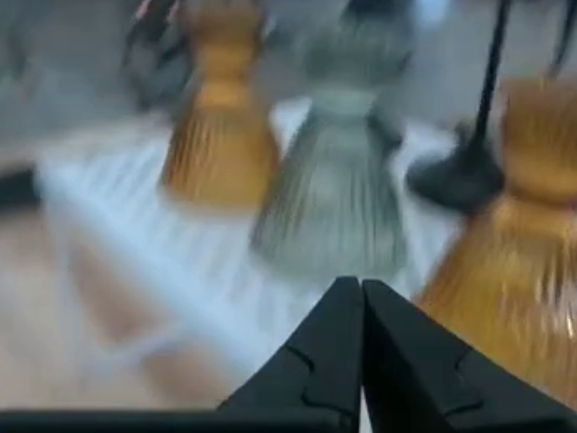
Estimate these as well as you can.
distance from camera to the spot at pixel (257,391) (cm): 6.3
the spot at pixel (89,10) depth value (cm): 396.8
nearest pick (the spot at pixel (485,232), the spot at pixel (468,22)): spot at pixel (485,232)
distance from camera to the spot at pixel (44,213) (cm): 56.6
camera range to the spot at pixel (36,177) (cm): 60.6
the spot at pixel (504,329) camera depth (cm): 15.5
